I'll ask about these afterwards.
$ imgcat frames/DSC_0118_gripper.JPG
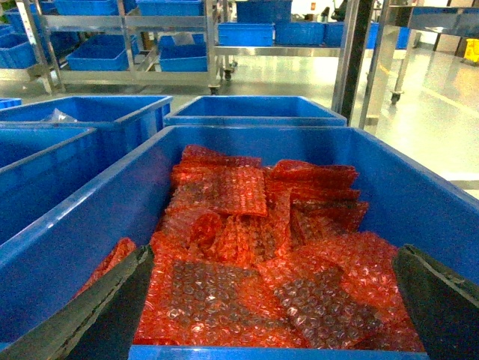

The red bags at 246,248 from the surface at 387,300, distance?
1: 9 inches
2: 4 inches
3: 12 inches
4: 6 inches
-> 4
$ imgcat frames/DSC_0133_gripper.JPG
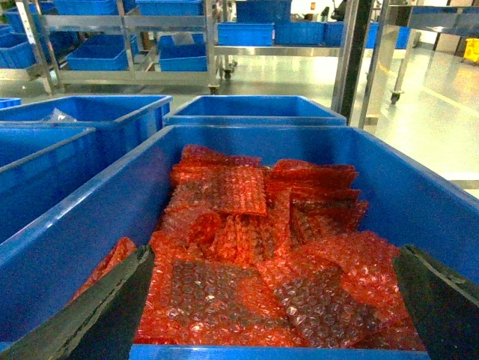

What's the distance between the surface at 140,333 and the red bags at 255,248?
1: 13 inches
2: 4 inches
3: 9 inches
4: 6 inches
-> 4
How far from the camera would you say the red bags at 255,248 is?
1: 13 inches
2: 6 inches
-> 1
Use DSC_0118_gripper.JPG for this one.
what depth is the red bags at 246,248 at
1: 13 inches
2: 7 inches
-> 1
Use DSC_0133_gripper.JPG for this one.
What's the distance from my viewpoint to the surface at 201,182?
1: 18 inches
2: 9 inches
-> 1
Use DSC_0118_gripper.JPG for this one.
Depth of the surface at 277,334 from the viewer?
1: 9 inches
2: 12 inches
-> 1
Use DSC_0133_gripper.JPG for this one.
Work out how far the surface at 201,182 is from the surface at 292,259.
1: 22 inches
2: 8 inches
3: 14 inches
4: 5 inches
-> 2
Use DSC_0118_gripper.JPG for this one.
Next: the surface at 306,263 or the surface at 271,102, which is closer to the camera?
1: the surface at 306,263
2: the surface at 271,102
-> 1
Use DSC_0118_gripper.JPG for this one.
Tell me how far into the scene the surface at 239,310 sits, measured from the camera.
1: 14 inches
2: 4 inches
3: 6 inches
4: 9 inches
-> 4
